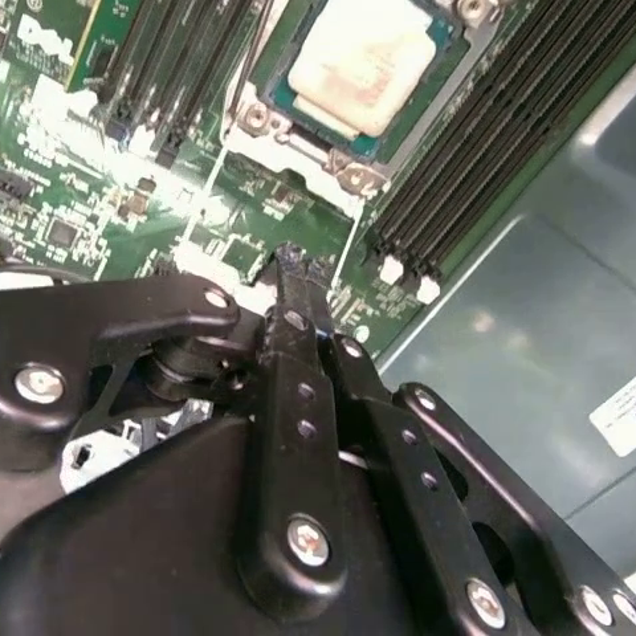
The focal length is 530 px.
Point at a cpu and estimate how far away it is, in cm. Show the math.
Pixel: (362, 60)
Edge pixels: (310, 30), (414, 90)
Span in pixels = √((414 − 310)² + (90 − 30)²) = 120 px
Real span ≈ 4.4 cm
Distance from the camera = focal length × real span ÷ span in pixels = 530 × 4.4 ÷ 120 = 19.4 cm
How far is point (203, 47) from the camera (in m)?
0.189
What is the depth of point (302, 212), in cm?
22.7
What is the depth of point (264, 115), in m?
0.197
